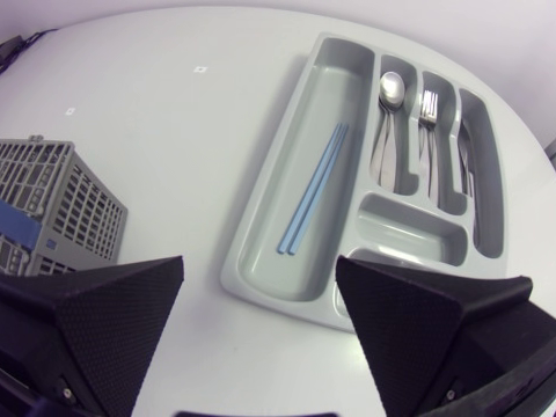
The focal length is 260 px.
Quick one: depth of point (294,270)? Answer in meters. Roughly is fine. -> 0.24 m
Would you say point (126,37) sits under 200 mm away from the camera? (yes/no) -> No
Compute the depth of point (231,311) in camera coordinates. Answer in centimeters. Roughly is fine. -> 22 cm
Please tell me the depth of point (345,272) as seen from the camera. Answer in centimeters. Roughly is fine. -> 10 cm
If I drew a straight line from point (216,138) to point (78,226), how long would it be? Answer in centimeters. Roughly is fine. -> 19 cm
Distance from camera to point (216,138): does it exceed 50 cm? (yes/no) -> No
